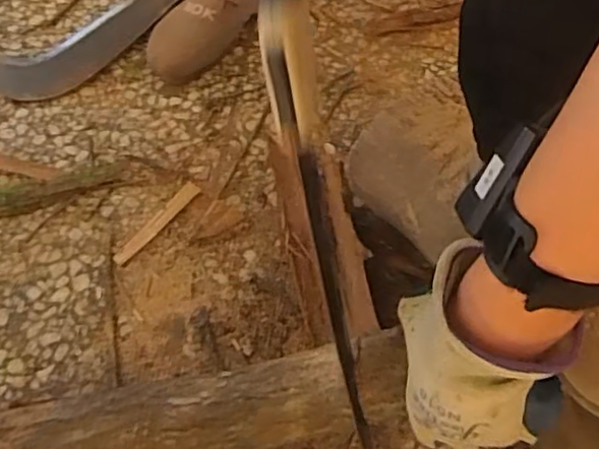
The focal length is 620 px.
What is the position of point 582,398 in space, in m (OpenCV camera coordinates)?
(0.150, 0.089, 0.335)

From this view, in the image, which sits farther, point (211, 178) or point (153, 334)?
point (211, 178)

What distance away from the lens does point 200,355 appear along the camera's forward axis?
1.903ft

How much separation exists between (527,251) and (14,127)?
59.4 cm

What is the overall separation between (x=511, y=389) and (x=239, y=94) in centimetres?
47.6

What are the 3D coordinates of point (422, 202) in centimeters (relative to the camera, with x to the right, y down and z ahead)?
(10.2, -2.1, 50.4)

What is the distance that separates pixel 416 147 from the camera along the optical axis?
0.51m

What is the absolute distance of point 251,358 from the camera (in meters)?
0.58

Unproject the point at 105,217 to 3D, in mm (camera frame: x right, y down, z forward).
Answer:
(-192, -13, 643)

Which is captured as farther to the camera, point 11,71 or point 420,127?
point 11,71

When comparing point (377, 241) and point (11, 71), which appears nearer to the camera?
point (377, 241)

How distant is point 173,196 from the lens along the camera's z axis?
2.137ft

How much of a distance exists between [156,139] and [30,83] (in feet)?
0.56

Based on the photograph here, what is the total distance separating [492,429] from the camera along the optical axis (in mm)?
381

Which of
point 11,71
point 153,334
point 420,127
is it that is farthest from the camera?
point 11,71

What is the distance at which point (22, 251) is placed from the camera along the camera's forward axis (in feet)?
2.05

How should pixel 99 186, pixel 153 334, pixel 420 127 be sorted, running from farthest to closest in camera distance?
1. pixel 99 186
2. pixel 153 334
3. pixel 420 127

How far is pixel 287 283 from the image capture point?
60.9cm

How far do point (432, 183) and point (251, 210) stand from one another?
8.54 inches

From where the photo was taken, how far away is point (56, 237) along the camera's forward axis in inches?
24.85

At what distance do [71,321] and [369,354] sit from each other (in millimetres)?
298

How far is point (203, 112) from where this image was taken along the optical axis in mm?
705
